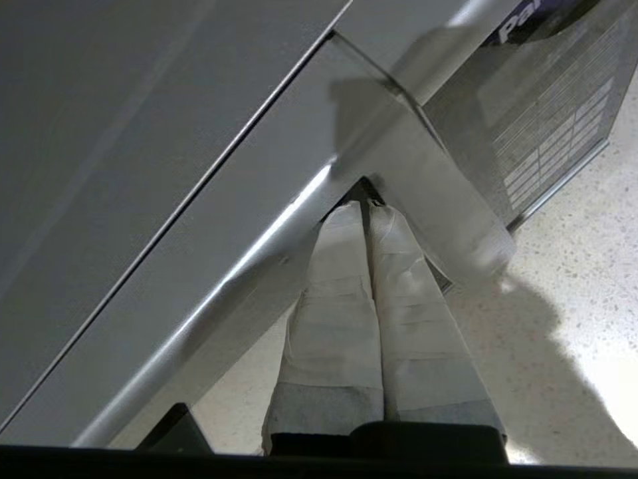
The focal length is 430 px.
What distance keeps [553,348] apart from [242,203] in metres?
0.303

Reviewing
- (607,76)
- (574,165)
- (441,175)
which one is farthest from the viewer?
(574,165)

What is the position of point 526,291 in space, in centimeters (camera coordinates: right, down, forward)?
(16.5, 4.2, 33.9)

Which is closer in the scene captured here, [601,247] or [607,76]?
[607,76]

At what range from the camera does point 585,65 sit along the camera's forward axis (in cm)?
15.2

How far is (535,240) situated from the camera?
0.342 metres

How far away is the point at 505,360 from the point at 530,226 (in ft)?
0.360

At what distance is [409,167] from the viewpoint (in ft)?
0.389

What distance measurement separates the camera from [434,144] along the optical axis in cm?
11.6

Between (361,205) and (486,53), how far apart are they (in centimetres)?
4.9

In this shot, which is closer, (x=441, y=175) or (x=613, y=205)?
(x=441, y=175)

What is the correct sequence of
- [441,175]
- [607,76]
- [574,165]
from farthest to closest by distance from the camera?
[574,165] → [607,76] → [441,175]

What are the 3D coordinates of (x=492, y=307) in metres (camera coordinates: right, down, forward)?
(0.142, 0.055, 0.349)

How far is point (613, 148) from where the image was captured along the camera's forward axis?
0.327 m

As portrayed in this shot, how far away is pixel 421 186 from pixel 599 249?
269mm

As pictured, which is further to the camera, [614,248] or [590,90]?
[614,248]

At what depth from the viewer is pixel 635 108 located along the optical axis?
0.324m

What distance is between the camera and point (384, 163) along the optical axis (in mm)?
115

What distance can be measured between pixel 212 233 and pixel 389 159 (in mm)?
53

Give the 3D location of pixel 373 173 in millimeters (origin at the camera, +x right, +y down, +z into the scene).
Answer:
(15, -18, 116)

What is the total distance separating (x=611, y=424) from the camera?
302 millimetres

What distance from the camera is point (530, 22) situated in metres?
0.104
